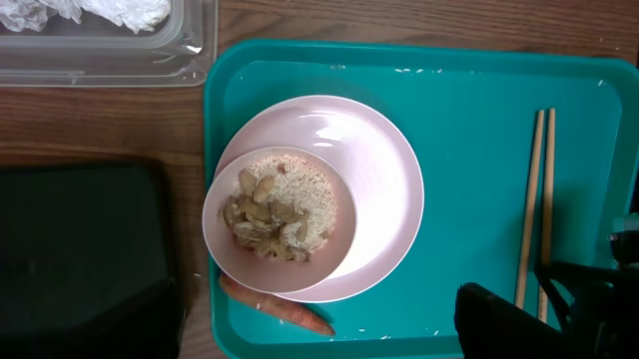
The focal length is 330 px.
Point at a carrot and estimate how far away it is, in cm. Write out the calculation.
Location: (285, 309)
Edge pixels: (218, 282), (333, 329)
Apparent size = √((333 − 218)² + (329 − 282)²) = 124 px
Actual size ≈ 12.0 cm
Depth = focal length × actual size / apparent size = 330 × 12.0 / 124 = 31.9 cm
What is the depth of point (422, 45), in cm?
29.1
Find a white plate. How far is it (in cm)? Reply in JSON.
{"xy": [324, 125], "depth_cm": 28.6}
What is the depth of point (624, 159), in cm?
32.0
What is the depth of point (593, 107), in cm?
31.5
